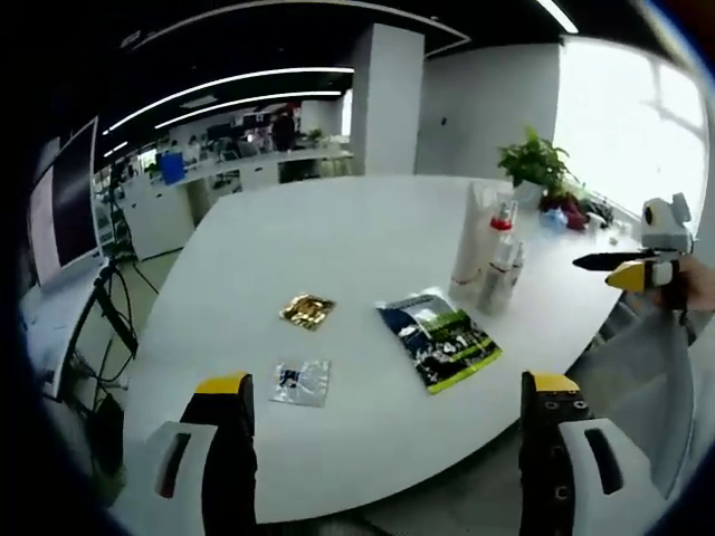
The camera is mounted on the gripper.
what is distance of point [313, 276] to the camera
40.2 cm
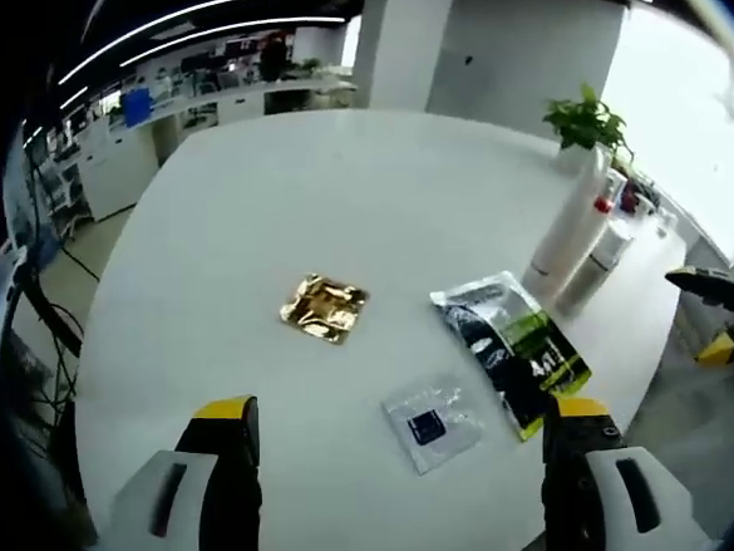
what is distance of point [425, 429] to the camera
16.3 cm
